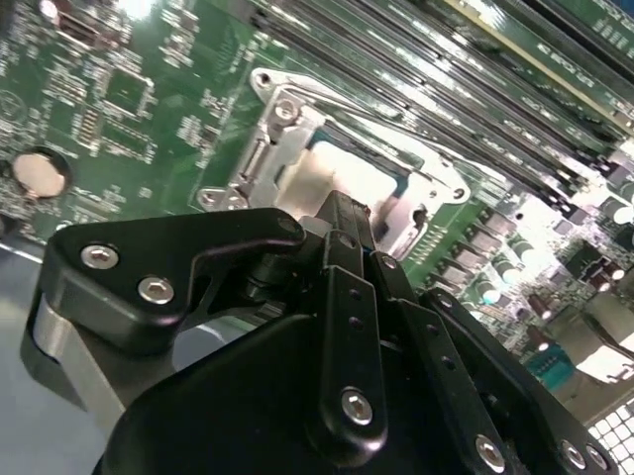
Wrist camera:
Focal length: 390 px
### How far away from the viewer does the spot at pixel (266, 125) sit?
about 15 centimetres

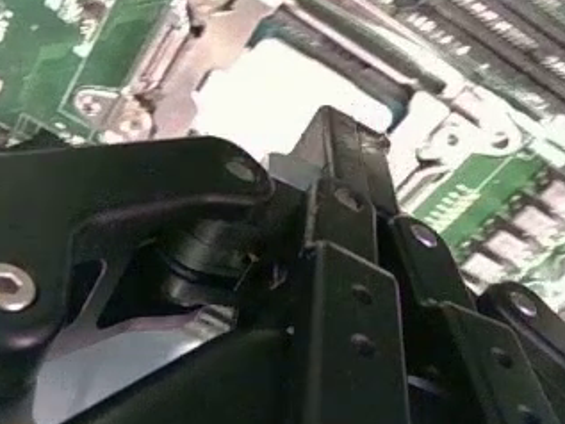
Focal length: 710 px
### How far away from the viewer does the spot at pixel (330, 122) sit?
about 15 centimetres

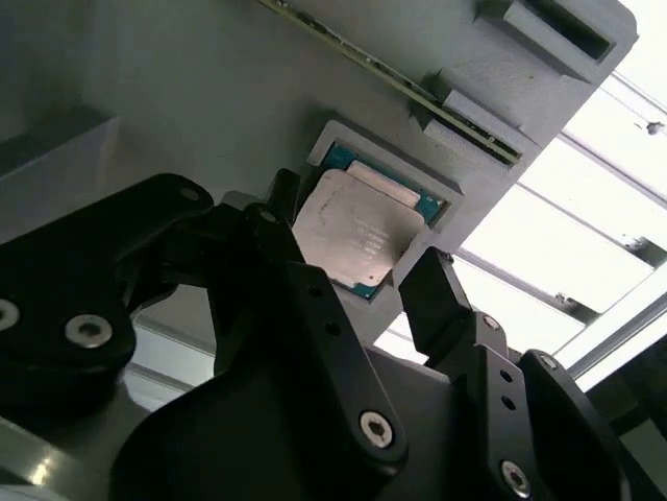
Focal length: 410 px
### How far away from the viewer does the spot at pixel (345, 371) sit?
about 7 centimetres

